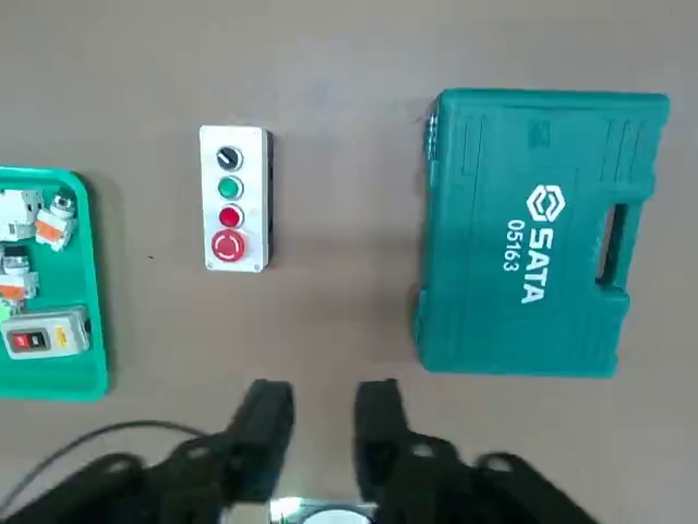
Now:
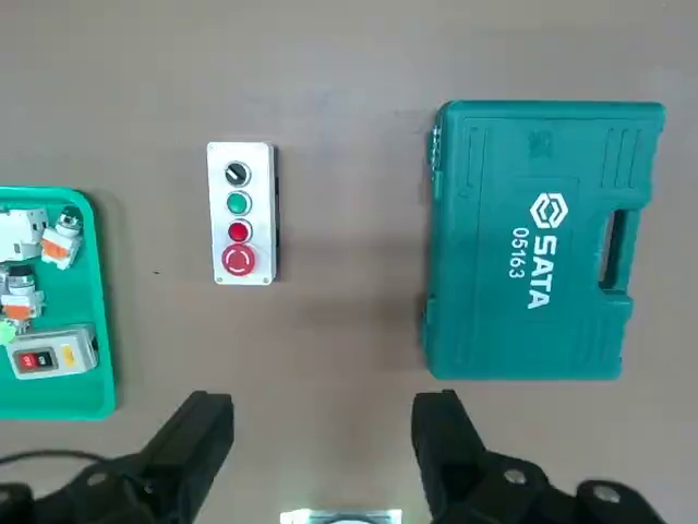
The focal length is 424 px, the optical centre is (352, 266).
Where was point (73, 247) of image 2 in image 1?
[67, 229]
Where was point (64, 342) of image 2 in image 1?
[58, 323]
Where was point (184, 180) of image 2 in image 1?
[179, 164]
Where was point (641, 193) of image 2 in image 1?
[643, 187]
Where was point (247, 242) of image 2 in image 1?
[237, 228]
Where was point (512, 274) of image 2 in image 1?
[506, 267]
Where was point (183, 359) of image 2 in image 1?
[176, 344]
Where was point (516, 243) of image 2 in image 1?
[511, 236]
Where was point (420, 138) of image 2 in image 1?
[417, 127]
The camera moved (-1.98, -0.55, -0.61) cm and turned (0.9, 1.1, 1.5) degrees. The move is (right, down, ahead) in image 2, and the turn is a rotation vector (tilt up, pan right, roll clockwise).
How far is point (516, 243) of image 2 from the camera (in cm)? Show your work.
Match in image 1: (511, 236)
Lens distortion: small
Corrected for the turn = (511, 236) rotated by (-0.9, -1.1, -1.5) degrees = (501, 239)
Shift in x = 501 − 516 = -15 px
Pixels from centre = 501 − 352 = 149 px
Depth = (focal length × move right − pixels from centre × move ahead) / shift = (424 × (-1.98) − 149 × (-0.61)) / (-15) = (-839.52 − (-90.89)) / (-15) = -748.63 / (-15) = 49.9 cm
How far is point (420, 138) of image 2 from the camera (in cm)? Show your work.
Match in image 1: (417, 127)
Lens distortion: small
Corrected for the turn = (417, 127) rotated by (-0.9, -1.1, -1.5) degrees = (405, 133)
Shift in x = 405 − 420 = -15 px
Pixels from centre = 405 − 352 = 53 px
Depth = (focal length × move right − pixels from centre × move ahead) / shift = (424 × (-1.98) − 53 × (-0.61)) / (-15) = (-839.52 − (-32.33)) / (-15) = -807.19 / (-15) = 53.8 cm
